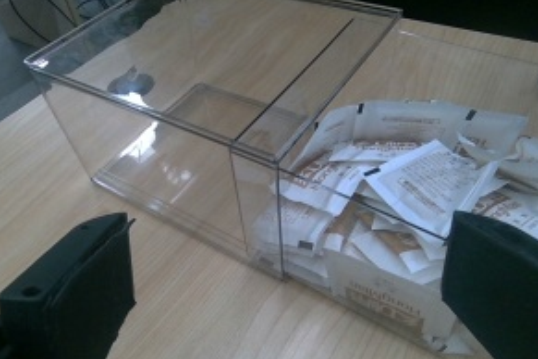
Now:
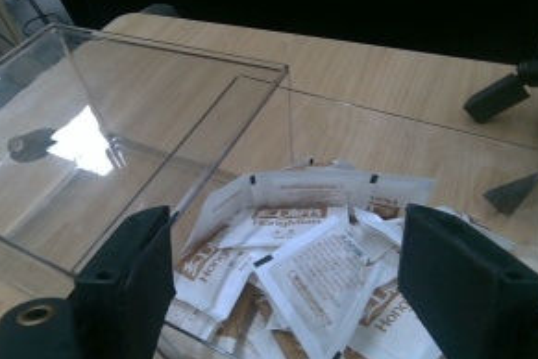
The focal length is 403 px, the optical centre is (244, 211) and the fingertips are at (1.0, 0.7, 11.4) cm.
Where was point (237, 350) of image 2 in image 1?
[342, 247]
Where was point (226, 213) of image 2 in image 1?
[330, 140]
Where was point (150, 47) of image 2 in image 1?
out of view
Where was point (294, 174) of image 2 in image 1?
[400, 106]
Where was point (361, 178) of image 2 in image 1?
[458, 114]
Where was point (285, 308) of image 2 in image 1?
[396, 205]
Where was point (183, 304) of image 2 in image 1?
[297, 205]
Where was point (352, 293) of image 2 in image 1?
[462, 190]
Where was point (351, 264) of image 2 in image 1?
[458, 171]
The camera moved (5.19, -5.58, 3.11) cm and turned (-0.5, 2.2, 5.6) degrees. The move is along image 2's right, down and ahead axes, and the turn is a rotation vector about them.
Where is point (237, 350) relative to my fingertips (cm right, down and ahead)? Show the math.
In image 1: (342, 247)
Lens distortion: small
With the camera's turn undone = (342, 247) rotated by (0.5, -2.2, -5.6) degrees = (329, 234)
Shift in y = 234 - 350 = -116 px
Pixels from centre = 234 - 211 = 23 px
Depth = (focal length * move down - pixels from centre * move ahead) / shift = (403 * (-5.58) - 23 * 3.11) / (-116) = (-2248.74 - 71.53) / (-116) = -2320.27 / (-116) = 20.0 cm
Right of the camera = (x - centre x) * depth / focal length = (237 - 244) * 20.0 / 403 = -0.3 cm
Down from the camera = (y - centre y) * depth / focal length = (350 - 211) * 20.0 / 403 = 6.9 cm
From the fingertips = (right, down, depth) - fingertips = (-0.3, 6.9, 20.0) - (1.0, 0.7, 11.4) = (-1.3, 6.2, 8.6) cm
Between the fingers? no
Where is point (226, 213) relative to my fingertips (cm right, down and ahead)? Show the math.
In image 1: (330, 140)
Lens distortion: small
With the camera's turn undone = (330, 140) rotated by (0.5, -2.2, -5.6) degrees = (307, 130)
Shift in y = 130 - 213 = -83 px
Pixels from centre = 130 - 211 = -81 px
Depth = (focal length * move down - pixels from centre * move ahead) / shift = (403 * (-5.58) - (-81) * 3.11) / (-83) = (-2248.74 - (-251.91)) / (-83) = -1996.83 / (-83) = 24.1 cm
Right of the camera = (x - centre x) * depth / focal length = (226 - 244) * 24.1 / 403 = -1.1 cm
Down from the camera = (y - centre y) * depth / focal length = (213 - 211) * 24.1 / 403 = 0.1 cm
From the fingertips = (right, down, depth) - fingertips = (-1.1, 0.1, 24.1) - (1.0, 0.7, 11.4) = (-2.1, -0.6, 12.7) cm
Between the fingers? no
